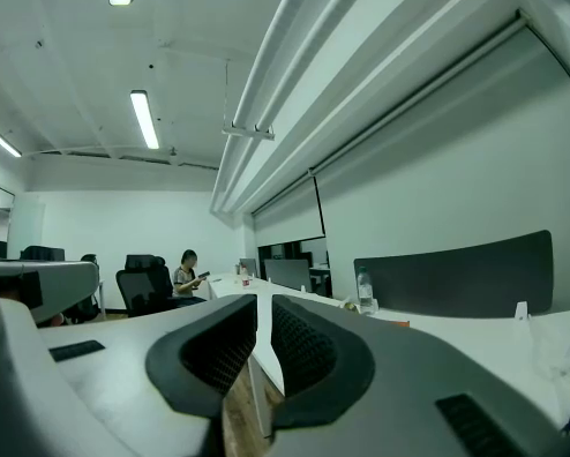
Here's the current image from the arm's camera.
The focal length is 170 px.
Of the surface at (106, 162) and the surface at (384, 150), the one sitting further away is the surface at (106, 162).
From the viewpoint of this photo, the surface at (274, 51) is 25.0 inches away.
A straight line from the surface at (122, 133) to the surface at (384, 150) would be 160.1 inches long.
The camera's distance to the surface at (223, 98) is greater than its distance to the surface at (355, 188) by 33.3 inches.
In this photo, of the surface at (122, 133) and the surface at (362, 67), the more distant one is the surface at (122, 133).
